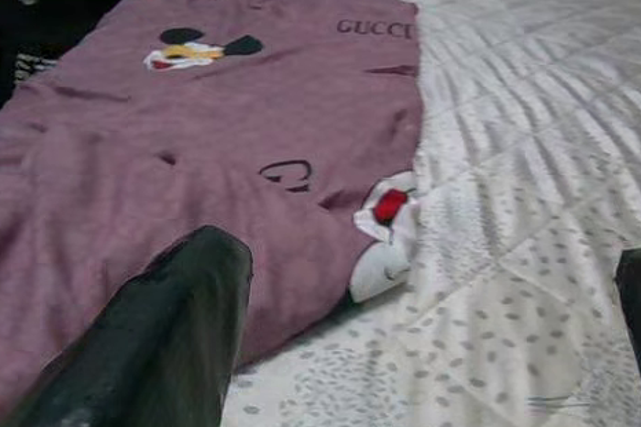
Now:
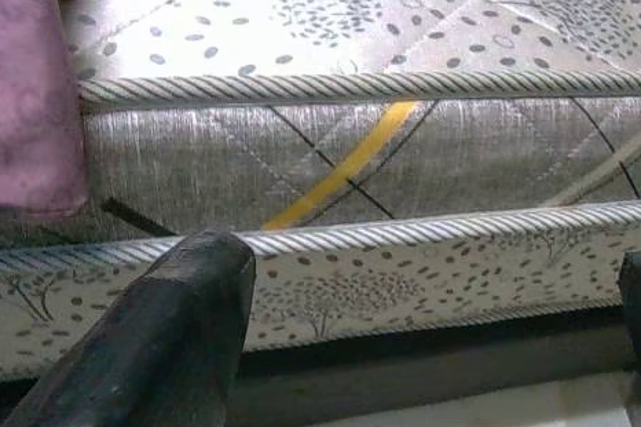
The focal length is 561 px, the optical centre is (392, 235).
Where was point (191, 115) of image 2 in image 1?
out of view
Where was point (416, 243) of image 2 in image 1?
out of view
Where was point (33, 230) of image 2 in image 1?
out of view
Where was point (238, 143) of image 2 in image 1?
out of view
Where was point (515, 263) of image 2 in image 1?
out of view
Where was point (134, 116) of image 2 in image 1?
out of view
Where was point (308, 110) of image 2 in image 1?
out of view
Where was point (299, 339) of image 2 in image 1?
out of view
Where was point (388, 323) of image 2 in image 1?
out of view
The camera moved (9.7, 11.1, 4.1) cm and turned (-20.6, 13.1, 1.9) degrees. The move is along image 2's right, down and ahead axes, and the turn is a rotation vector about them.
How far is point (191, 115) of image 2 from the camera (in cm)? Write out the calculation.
Match in image 1: out of view, so can't triangulate
Depth ≈ 23.0 cm
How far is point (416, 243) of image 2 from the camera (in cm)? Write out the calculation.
Match in image 1: out of view, so can't triangulate
Depth ≈ 29.5 cm
